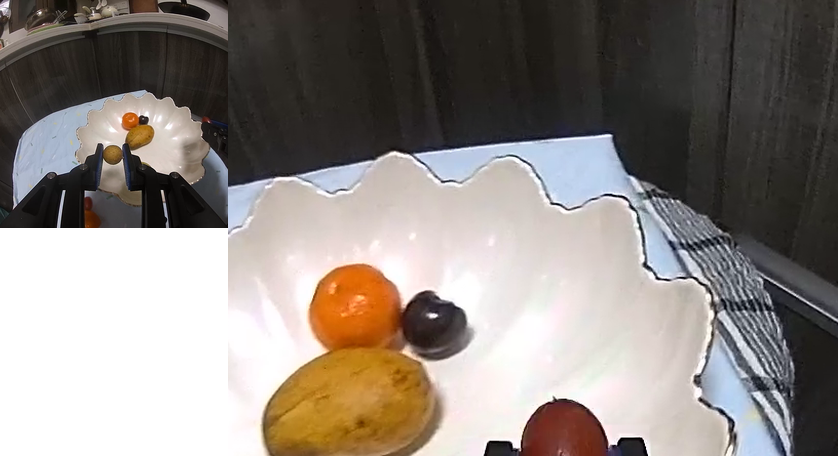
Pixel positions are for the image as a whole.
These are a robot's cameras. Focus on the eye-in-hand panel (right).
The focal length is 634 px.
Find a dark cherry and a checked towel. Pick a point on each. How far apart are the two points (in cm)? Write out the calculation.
Dark cherry: at (436, 323), depth ≈ 27.7 cm
Checked towel: at (743, 305), depth ≈ 30.8 cm
Gap in the image plane ≈ 14.7 cm
Depth gap = 30.8 - 27.7 = 3.1 cm
Total distance = sqrt(gap in the image plane^2 + depth gap^2) = sqrt(14.7^2 + 3.1^2) = 15.0 cm
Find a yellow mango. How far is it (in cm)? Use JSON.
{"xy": [350, 408], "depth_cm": 22.9}
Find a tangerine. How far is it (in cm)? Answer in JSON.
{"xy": [353, 307], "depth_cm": 26.9}
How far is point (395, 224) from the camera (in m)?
0.306
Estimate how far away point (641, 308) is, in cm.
24.2
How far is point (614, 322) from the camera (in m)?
0.253
